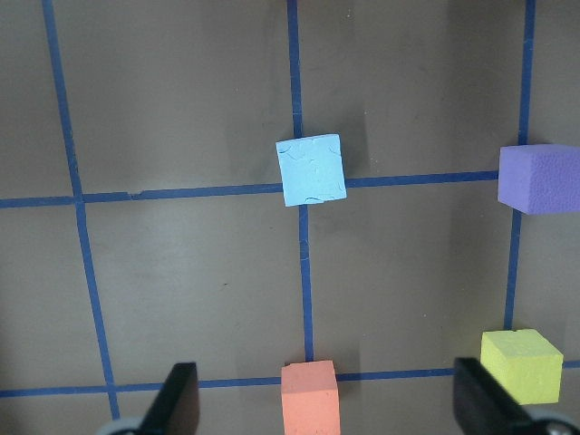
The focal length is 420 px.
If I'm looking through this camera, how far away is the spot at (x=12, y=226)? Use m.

around 0.47 meters

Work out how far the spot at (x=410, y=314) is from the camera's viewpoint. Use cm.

around 50 centimeters

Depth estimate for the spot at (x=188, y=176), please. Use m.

around 0.46 meters

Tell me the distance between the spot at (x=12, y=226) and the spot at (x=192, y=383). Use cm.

around 44 centimeters

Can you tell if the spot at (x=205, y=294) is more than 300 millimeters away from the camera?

yes

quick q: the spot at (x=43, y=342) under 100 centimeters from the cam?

yes

